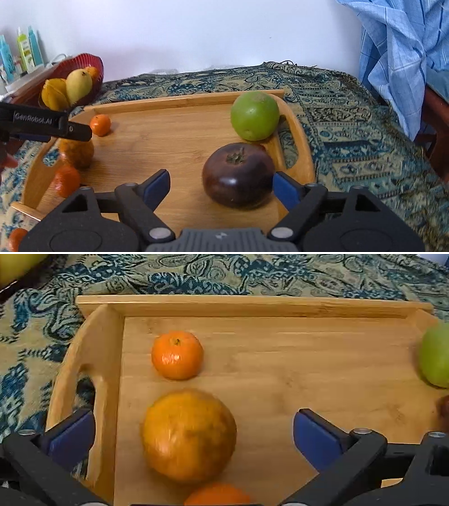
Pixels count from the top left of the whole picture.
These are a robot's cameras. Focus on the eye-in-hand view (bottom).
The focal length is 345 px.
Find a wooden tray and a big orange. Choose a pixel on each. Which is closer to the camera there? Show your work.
Wooden tray: pixel (290, 361), depth ~ 27.2 cm
Big orange: pixel (189, 434), depth ~ 16.7 cm
Compare the depths: 16.7 < 27.2
Answer: big orange
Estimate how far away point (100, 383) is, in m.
0.23
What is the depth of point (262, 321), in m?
0.30
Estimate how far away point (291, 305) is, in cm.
30.5
